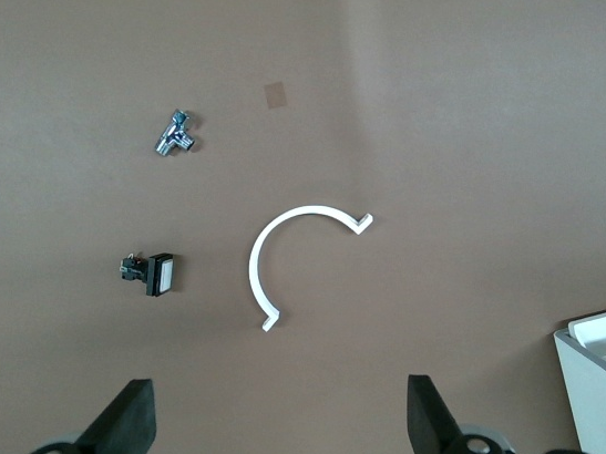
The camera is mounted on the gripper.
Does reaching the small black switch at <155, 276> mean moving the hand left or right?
left
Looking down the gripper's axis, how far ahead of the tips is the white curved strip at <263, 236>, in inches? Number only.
15
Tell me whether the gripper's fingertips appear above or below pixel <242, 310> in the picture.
below
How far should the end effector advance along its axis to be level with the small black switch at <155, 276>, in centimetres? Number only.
37
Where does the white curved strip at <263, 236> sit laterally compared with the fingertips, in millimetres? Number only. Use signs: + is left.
50
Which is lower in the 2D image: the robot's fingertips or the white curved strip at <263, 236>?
the robot's fingertips
